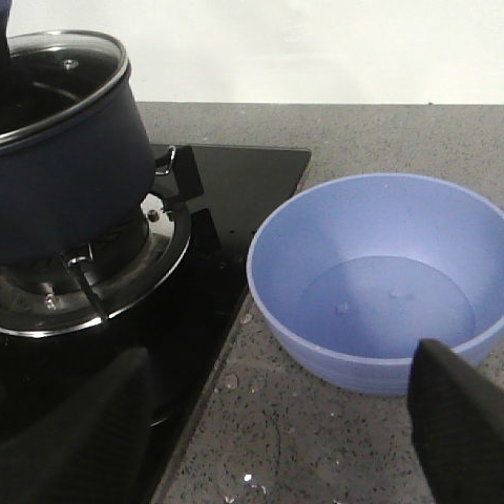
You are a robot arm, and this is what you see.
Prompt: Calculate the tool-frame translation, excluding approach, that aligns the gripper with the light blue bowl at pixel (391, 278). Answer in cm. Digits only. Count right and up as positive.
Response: 7.4, -7.3

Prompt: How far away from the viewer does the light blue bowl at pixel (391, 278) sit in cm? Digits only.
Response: 34.3

